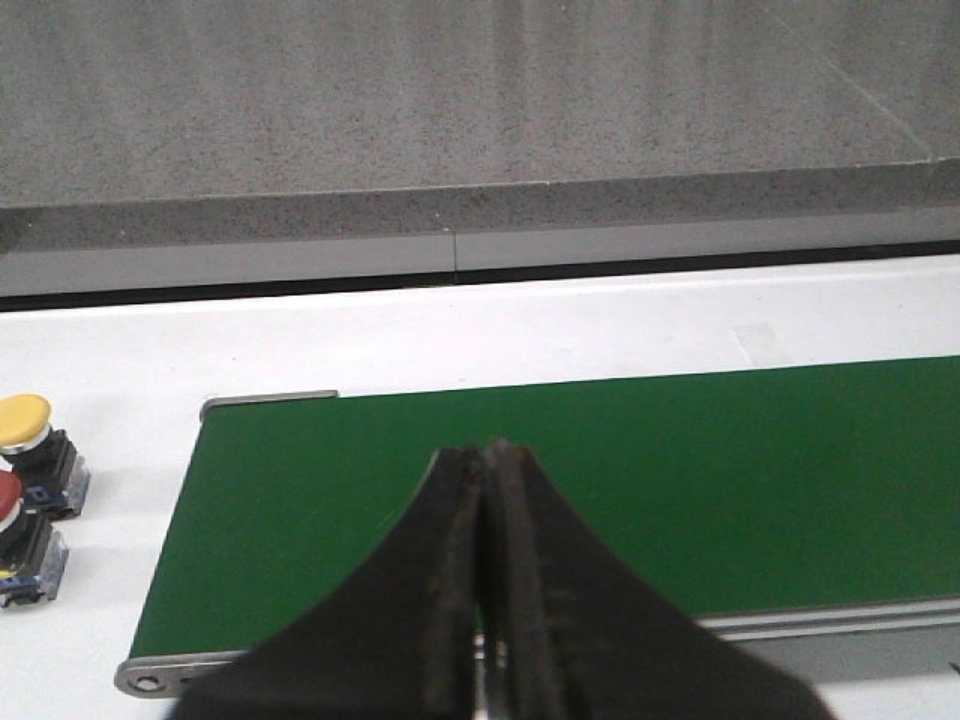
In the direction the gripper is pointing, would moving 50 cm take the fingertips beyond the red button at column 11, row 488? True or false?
true
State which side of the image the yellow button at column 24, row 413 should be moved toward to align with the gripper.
right
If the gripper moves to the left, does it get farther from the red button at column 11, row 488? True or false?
false
